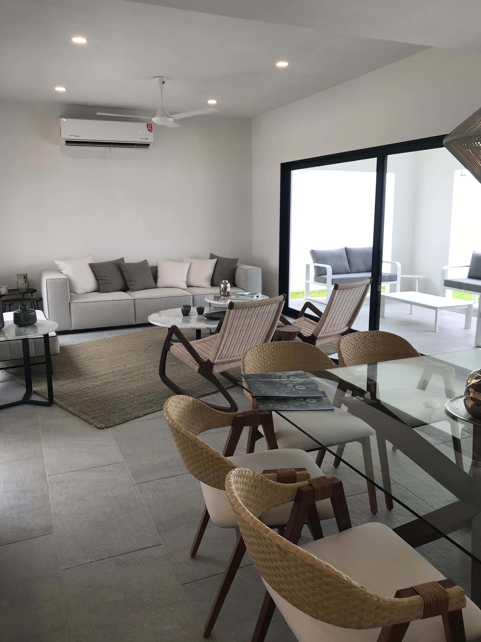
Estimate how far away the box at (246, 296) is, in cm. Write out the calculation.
Endpoints: (232, 294), (261, 297)
Actual size ≈ 35.7 cm
Apparent size = √((261 - 232)² + (297 - 294)²) = 29 px
Focal length ≈ 520 px
Depth = focal length · actual size / apparent size = 520 · 35.7 / 29 = 640.1 cm
